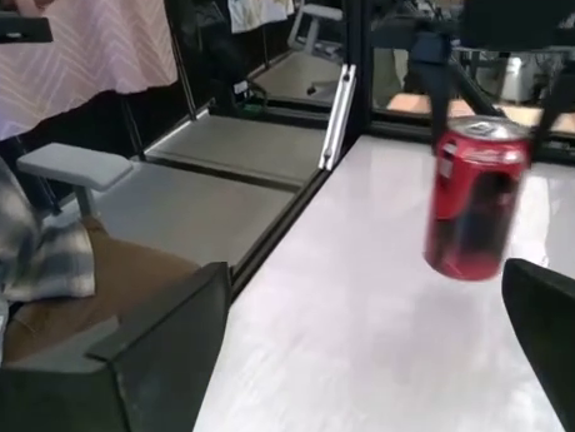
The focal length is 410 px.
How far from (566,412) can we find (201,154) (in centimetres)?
234.4

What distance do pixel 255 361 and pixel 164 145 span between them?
90.62 inches

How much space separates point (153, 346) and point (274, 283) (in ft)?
1.060

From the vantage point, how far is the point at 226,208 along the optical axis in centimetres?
187.8

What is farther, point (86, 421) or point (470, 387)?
point (470, 387)

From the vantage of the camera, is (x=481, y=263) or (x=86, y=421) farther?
(x=481, y=263)

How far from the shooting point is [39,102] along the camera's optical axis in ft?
5.634

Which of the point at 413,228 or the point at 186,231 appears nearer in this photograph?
the point at 413,228

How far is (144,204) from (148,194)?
8.5cm

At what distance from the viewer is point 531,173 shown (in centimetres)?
49.2

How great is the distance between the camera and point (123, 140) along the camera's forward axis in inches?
89.62

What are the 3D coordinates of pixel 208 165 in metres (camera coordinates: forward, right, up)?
(2.214, -0.415, 0.266)

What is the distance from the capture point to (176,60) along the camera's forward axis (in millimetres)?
2472

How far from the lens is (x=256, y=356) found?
1.077 ft

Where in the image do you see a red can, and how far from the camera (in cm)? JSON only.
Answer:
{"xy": [473, 197], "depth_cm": 27.5}

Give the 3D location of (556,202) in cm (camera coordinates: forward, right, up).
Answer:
(44.1, 31.4, 1.6)

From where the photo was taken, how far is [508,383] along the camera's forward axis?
0.281 m

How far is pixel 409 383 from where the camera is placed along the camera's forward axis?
292 mm
